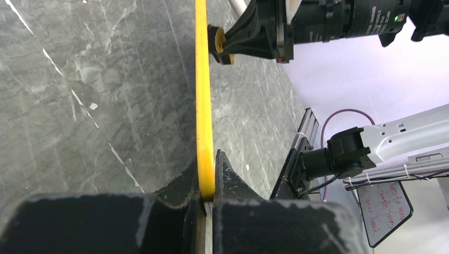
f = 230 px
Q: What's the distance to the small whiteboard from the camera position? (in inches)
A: 28.9 inches.
